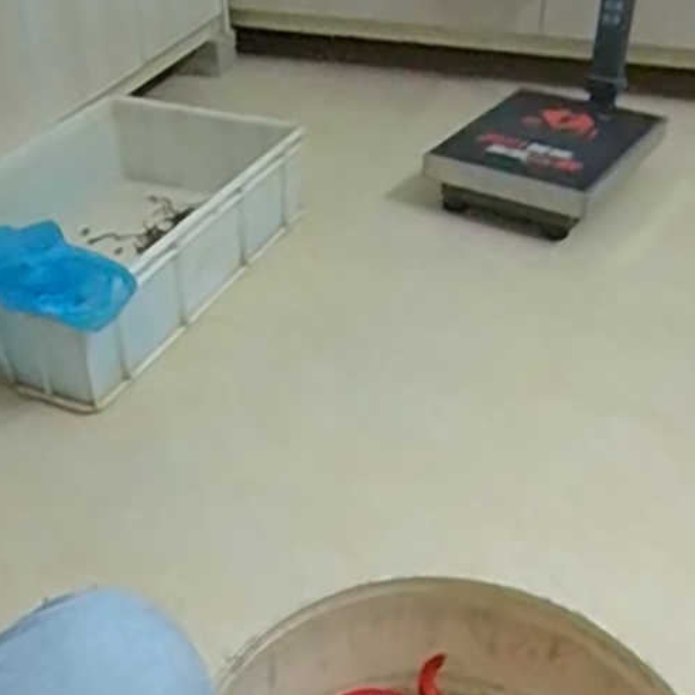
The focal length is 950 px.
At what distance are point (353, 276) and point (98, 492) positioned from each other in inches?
26.04

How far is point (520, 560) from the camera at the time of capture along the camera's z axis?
106.1 cm

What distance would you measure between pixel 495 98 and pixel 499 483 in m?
1.23

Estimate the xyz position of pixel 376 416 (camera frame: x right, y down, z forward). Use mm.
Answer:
(38, 90, 1255)

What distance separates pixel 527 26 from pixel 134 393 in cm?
133.1

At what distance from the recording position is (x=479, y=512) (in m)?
1.10

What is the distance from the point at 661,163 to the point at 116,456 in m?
1.17

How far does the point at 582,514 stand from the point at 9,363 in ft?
2.78

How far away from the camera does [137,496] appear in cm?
125.3

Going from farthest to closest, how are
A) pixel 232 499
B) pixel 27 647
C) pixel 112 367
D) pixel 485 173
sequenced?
1. pixel 485 173
2. pixel 112 367
3. pixel 232 499
4. pixel 27 647

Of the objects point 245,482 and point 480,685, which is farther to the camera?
point 245,482

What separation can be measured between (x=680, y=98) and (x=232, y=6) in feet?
3.47

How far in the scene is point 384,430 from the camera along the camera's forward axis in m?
1.23

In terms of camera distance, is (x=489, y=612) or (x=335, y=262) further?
(x=335, y=262)

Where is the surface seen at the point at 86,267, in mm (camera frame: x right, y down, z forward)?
(-329, -101, 1191)

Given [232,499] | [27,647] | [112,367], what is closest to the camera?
[27,647]

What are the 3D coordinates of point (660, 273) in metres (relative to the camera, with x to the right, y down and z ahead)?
(0.540, -0.128, 1.682)

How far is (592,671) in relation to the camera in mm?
632

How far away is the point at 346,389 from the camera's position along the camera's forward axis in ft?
4.33

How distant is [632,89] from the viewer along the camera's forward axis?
2.05 meters

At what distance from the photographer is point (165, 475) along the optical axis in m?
1.27

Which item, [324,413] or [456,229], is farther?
[456,229]

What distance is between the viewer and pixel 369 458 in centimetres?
117.2
